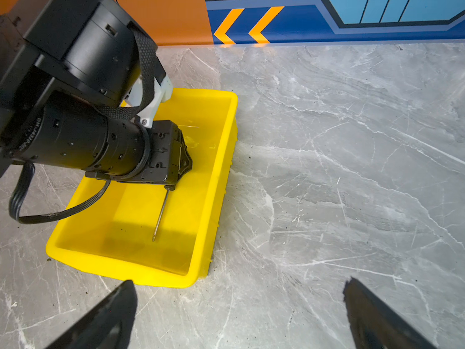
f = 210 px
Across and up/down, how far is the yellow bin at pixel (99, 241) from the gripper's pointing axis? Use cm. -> 19.4 cm left, 13.0 cm down
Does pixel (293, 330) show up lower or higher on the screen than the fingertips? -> lower
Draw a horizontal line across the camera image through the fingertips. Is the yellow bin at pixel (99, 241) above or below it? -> above
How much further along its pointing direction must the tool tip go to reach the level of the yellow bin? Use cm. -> 16.1 cm
